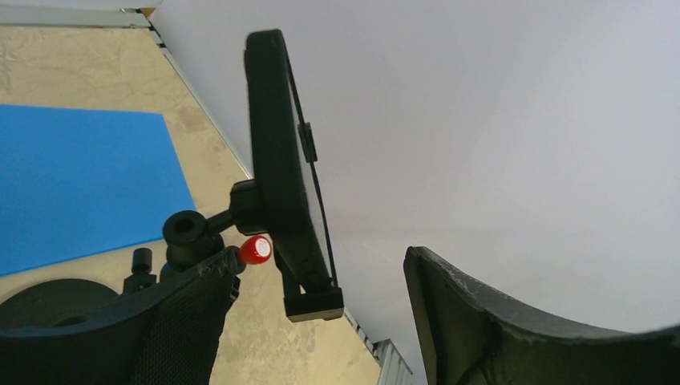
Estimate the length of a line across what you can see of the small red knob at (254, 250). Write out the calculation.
Real size ≈ 3.4 cm
Opposite edges: (245, 241), (265, 261)
Size in pixels = √((265 - 245)² + (261 - 241)²) = 28 px
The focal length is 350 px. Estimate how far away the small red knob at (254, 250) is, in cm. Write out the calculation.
Distance from the camera = focal length · real size / size in pixels = 350 · 3.4 / 28 = 42.5 cm
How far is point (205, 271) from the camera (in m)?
0.109
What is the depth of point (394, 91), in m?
0.493
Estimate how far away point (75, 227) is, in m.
0.326
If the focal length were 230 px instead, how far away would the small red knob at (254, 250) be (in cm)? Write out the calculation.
Distance from the camera = focal length · real size / size in pixels = 230 · 3.4 / 28 = 27.9 cm
